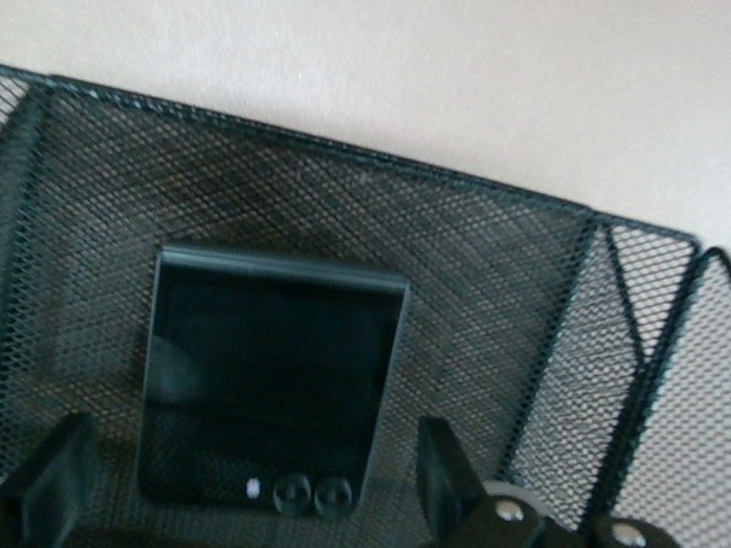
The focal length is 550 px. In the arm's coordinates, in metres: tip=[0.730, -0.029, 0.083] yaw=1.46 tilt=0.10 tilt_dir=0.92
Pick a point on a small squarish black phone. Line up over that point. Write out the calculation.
Small squarish black phone: pixel (273, 369)
Where the gripper would land: (259, 408)
Offset right in the image ≈ 0.005 m
Offset up in the image ≈ 0.014 m
Image right, in the arm's axes = (cos(yaw), sin(yaw)) = (cos(1.46), sin(1.46)) = (0.111, 0.994)
Image up, in the arm's axes = (-sin(yaw), cos(yaw)) = (-0.994, 0.111)
Move = offset right * image right + offset up * image up = 0.005 * (0.111, 0.994) + 0.014 * (-0.994, 0.111) = (-0.013, 0.007) m
Goal = tip + move = (0.730, -0.029) + (-0.013, 0.007) = (0.717, -0.022) m
Distance to move = sqrt((-0.013)^2 + 0.007^2) = 0.015 m
Lined up already (within 0.02 m)? 0.015 < 0.02, so yes
